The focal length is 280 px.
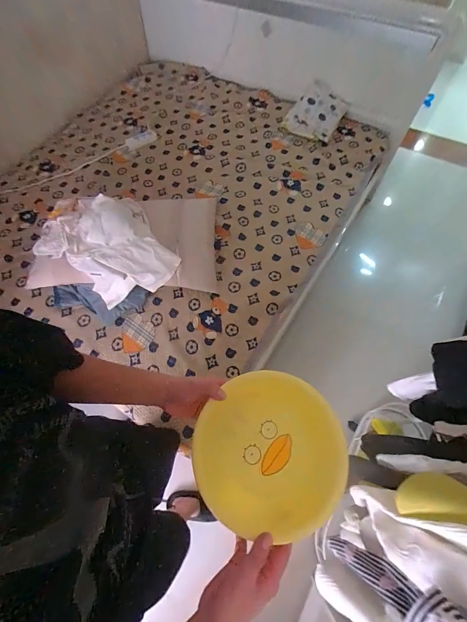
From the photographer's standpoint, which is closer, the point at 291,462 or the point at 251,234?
the point at 291,462

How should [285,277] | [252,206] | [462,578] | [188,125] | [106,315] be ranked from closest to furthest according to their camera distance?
1. [462,578]
2. [106,315]
3. [285,277]
4. [252,206]
5. [188,125]

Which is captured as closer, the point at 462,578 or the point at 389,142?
the point at 462,578

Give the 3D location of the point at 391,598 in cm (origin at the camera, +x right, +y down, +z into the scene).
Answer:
(26.1, 47.7, 47.0)

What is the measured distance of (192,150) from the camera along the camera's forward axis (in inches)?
60.74

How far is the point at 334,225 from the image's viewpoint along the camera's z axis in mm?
1409

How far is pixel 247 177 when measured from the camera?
4.948 ft

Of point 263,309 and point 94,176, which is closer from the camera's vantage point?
point 263,309

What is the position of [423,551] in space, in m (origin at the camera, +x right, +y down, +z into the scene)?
(0.257, 0.325, 0.383)

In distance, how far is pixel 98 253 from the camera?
3.413ft

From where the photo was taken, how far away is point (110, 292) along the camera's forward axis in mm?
1100

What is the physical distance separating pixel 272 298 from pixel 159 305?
1.568 ft

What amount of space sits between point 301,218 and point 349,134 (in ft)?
2.281

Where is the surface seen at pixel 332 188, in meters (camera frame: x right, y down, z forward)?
(0.516, -0.638, 1.483)

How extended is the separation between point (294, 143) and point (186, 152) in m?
0.610

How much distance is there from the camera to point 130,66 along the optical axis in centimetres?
163.1

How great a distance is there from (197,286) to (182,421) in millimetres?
546

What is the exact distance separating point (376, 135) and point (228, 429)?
182.9 cm

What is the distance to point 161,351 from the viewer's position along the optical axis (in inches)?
44.51

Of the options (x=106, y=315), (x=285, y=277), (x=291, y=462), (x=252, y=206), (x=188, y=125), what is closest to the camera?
(x=291, y=462)

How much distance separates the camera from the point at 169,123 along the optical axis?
1658 millimetres

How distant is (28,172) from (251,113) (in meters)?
1.291

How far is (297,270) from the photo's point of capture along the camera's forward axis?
1278 mm
